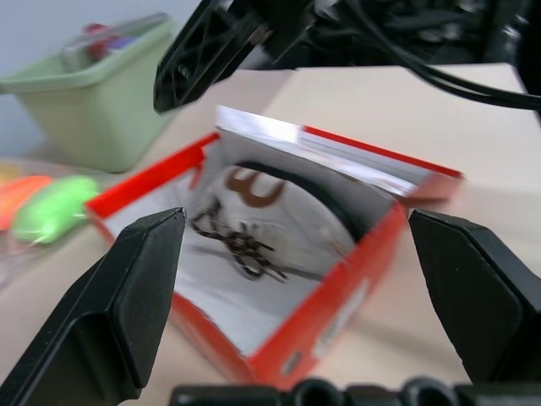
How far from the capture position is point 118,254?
0.07 metres

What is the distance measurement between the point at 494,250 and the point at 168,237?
7.7cm

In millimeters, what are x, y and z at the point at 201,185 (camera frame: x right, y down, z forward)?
(-67, -18, 330)

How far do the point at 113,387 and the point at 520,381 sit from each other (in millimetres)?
78

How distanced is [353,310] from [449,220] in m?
0.17

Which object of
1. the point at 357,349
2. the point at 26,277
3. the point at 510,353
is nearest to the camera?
the point at 510,353

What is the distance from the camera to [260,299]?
0.26 m

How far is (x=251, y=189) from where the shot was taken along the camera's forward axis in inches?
10.94

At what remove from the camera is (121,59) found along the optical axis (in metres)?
0.40

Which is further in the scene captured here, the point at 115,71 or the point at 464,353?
the point at 115,71

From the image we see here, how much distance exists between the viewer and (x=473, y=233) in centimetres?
7.6

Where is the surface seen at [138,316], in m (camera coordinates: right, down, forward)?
(-0.026, 0.023, 0.066)

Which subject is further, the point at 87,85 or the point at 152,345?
the point at 87,85

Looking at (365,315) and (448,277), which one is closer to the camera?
(448,277)

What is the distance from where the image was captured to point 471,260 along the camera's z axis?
73 millimetres

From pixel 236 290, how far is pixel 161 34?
0.39m

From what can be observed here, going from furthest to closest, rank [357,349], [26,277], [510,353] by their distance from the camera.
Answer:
[26,277] > [357,349] > [510,353]

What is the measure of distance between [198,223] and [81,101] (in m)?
0.26

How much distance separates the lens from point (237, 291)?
264 mm

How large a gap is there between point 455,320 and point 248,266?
0.695 ft

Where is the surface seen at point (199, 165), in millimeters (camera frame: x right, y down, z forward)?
(-70, -38, 329)

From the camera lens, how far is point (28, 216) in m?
0.36

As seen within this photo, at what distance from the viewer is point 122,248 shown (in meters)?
0.07
